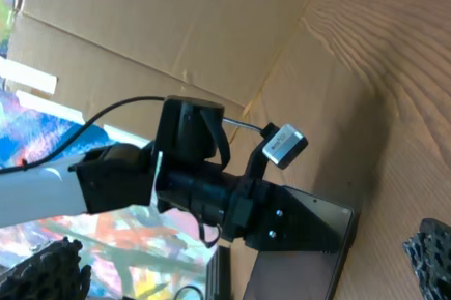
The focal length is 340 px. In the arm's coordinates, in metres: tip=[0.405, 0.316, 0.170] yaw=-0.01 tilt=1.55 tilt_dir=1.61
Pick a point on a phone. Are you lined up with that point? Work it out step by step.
Phone: pixel (294, 276)
Where the gripper would land if lowered straight down: below the picture
Error right in the picture ≈ -0.156 m
Error up in the picture ≈ 0.166 m
Picture right, in the arm's axes = (cos(yaw), sin(yaw)) = (cos(-0.01), sin(-0.01)) = (1.000, -0.010)
Picture up, in the arm's axes = (-sin(yaw), cos(yaw)) = (0.010, 1.000)
Move = error right × picture right + error up × picture up = -0.156 × (1.000, -0.010) + 0.166 × (0.010, 1.000) = (-0.154, 0.168) m
Target = tip + move = (0.405, 0.316) + (-0.154, 0.168) = (0.251, 0.484) m
Distance to move = √((-0.154)² + 0.168²) = 0.228 m
Lined up (within 0.02 m)? 0.228 ≥ 0.02, so no
